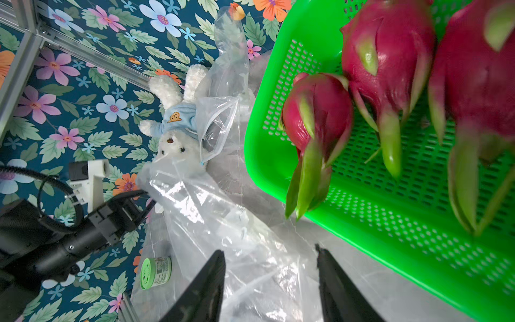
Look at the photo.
### How far apart sideways are the gripper tips and the green basket at column 396, row 219, and in what direction? Answer in a sentence.
That's 12 centimetres right.

### What is the remaining forward travel for the fingers to reach the green basket at column 396, row 219? Tell me briefly.
6 centimetres ahead.

